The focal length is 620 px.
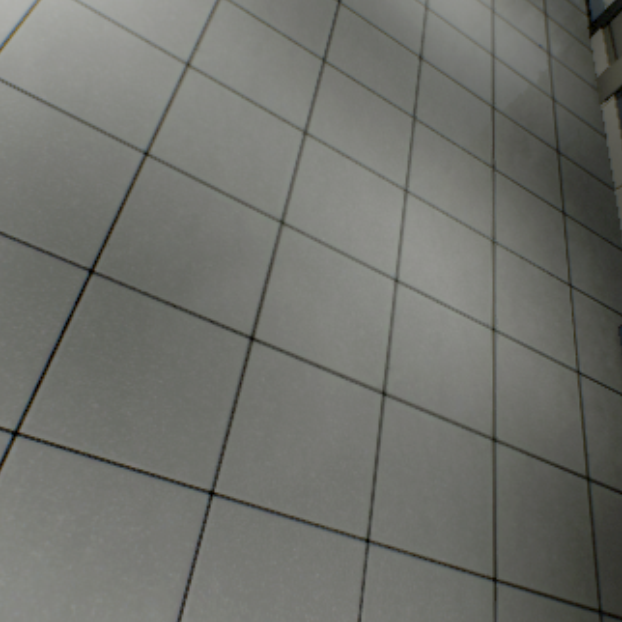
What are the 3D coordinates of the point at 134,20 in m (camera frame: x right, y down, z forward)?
(-0.63, -1.06, 2.34)

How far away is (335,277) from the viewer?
224 cm

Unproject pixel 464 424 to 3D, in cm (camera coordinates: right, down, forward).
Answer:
(57, 42, 222)

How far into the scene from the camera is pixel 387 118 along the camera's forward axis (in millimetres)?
2852

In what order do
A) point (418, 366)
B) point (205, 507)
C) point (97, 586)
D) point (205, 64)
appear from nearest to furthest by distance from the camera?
point (97, 586)
point (205, 507)
point (418, 366)
point (205, 64)

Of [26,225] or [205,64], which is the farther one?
[205,64]

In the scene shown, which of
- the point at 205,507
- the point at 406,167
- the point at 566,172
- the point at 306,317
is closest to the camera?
the point at 205,507

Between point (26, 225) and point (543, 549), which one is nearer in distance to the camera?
point (26, 225)

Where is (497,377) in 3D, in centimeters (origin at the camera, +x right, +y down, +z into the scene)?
(75, 27, 242)

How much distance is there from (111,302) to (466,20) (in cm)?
300

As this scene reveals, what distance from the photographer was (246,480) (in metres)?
1.73

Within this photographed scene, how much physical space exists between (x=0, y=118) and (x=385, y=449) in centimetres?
153

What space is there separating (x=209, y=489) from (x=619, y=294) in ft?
8.19

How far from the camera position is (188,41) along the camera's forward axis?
2434 mm

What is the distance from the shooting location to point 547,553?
212 centimetres

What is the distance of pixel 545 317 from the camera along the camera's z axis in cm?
276

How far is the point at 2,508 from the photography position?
56.2 inches

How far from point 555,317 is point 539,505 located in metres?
0.95

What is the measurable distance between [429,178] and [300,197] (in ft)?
2.51

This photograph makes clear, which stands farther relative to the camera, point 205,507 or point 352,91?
point 352,91

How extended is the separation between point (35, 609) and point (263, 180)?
1513mm

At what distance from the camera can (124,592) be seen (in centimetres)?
146

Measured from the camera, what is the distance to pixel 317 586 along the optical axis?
168cm
